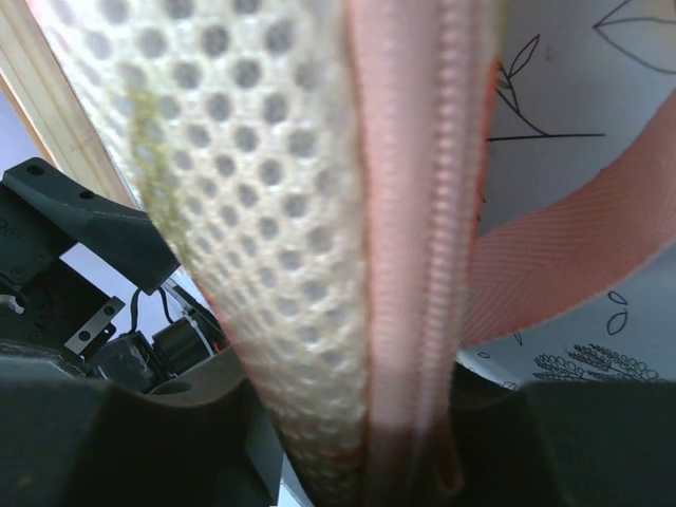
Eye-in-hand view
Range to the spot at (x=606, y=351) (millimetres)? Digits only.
96
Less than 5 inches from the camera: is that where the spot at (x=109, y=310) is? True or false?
false
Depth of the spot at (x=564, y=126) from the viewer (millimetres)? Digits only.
78
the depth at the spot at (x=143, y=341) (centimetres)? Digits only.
48.4
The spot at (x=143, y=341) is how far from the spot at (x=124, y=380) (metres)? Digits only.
0.055
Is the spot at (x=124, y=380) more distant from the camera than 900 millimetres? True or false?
false
